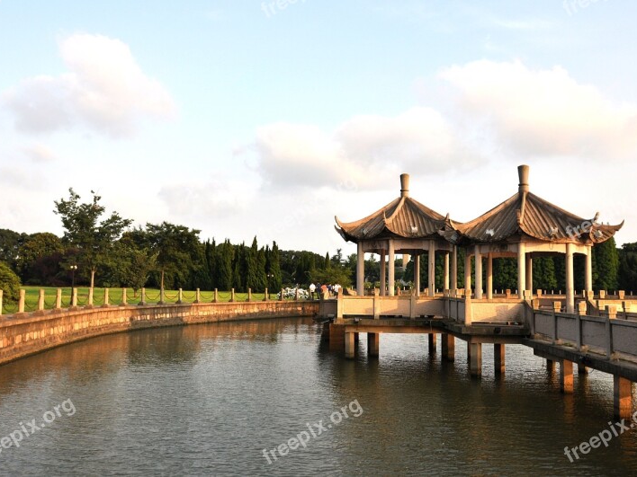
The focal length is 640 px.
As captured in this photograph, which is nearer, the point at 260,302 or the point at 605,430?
the point at 605,430

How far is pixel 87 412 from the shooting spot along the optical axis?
59.0 ft

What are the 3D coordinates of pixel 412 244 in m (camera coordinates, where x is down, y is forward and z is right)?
(0.29, 29.42, 4.34)

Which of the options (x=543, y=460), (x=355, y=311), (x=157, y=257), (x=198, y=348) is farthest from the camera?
(x=157, y=257)

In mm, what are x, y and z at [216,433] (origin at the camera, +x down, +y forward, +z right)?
(4760, 15669, -2486)

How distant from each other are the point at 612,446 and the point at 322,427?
679cm

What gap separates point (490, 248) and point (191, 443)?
45.7ft

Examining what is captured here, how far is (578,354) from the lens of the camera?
53.6ft

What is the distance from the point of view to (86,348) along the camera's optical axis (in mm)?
33562

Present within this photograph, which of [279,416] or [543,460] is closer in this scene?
[543,460]

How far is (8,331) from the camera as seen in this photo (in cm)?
2650

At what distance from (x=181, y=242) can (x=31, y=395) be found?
151 feet

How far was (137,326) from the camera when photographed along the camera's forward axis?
46337mm

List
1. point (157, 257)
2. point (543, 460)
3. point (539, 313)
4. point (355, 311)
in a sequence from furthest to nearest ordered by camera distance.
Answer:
point (157, 257) > point (355, 311) > point (539, 313) > point (543, 460)

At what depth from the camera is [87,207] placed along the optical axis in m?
52.8

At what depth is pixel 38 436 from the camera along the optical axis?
15405mm

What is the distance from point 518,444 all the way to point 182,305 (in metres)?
41.4

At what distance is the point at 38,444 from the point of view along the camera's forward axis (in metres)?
14.7

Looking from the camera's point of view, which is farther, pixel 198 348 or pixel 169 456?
pixel 198 348

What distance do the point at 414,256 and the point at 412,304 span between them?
7.38 metres

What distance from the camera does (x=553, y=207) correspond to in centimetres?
2361

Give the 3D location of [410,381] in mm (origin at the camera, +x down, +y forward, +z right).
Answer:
(5272, 23522, 3401)

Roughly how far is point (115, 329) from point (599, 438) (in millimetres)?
35082
